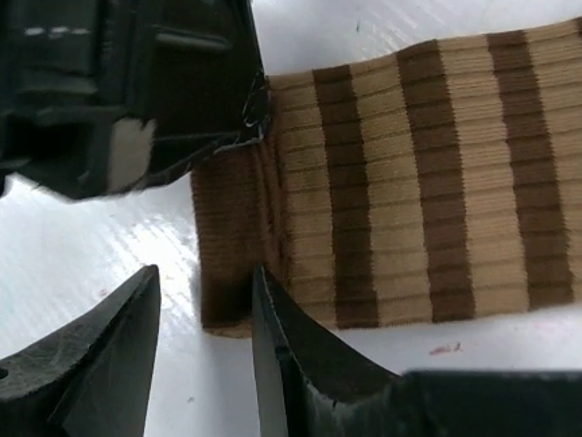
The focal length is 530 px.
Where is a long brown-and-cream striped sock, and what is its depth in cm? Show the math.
Pixel: (451, 178)
Edge pixels: (411, 48), (437, 320)
Size in pixels = sqrt((437 - 411)^2 + (320 - 48)^2) = 273 px
Physical size: about 7.9 cm
Distance = focal length * physical size / size in pixels = 530 * 7.9 / 273 = 15.3 cm
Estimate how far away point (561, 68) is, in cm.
14.7
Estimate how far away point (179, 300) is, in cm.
17.0
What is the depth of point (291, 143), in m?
0.161
